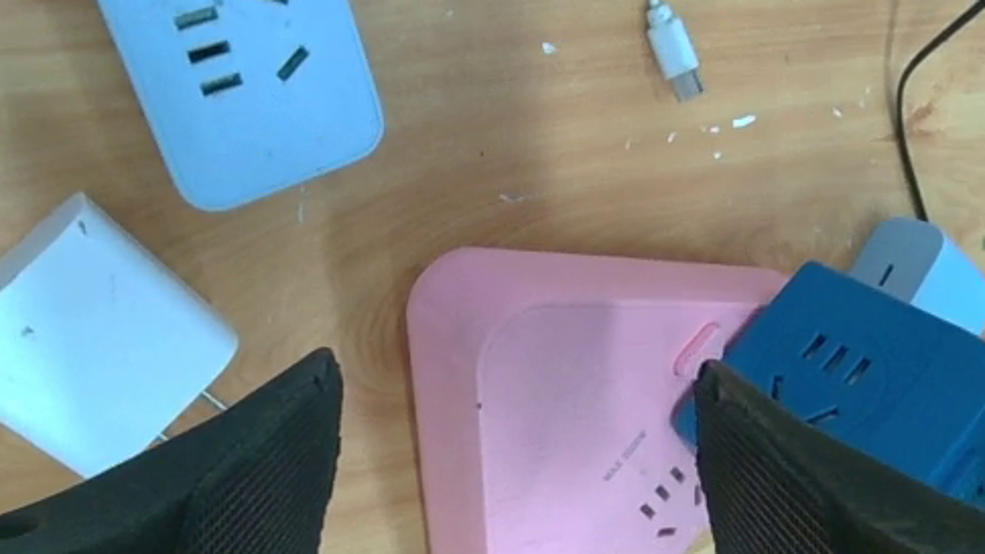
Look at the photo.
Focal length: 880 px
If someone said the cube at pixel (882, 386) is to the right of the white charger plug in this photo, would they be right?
yes
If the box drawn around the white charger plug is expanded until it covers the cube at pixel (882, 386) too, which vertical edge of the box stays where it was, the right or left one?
left
